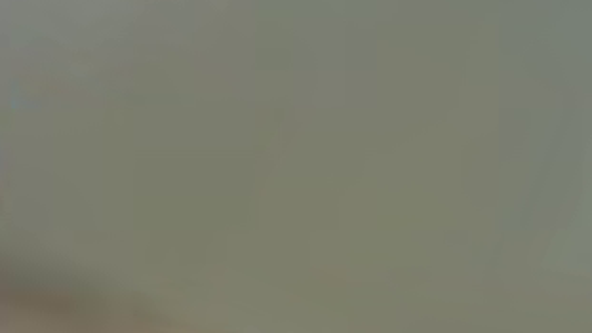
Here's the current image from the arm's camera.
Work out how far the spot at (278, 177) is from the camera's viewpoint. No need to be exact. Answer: around 0.64 m
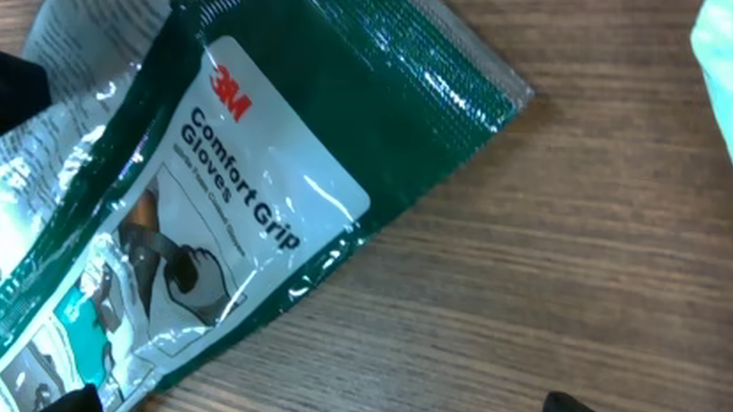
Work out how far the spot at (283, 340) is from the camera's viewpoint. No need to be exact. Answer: around 0.18 m
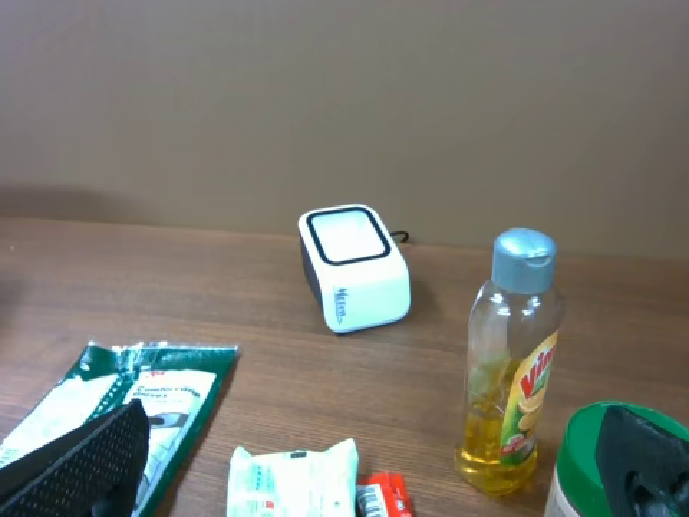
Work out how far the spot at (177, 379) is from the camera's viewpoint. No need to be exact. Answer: around 0.39 m
